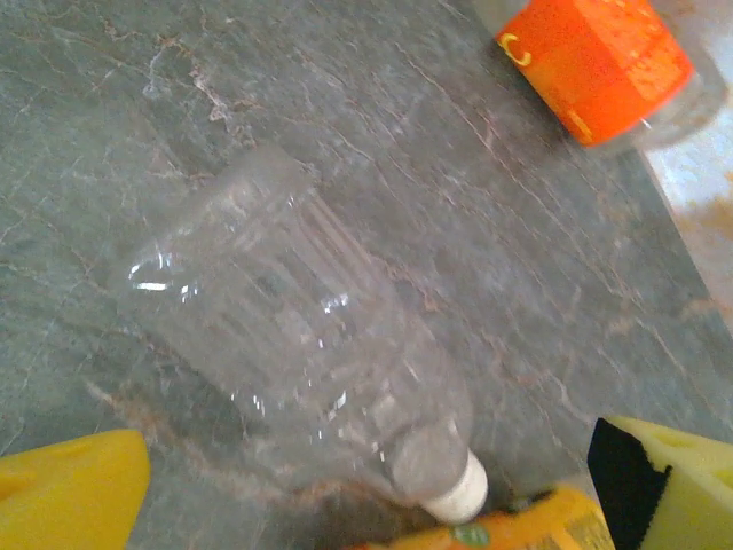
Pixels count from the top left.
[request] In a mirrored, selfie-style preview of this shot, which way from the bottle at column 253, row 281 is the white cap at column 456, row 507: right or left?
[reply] Left
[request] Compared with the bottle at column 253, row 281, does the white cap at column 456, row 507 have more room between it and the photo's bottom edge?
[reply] No
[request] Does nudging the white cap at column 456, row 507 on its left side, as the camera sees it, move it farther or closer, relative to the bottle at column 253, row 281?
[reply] Farther
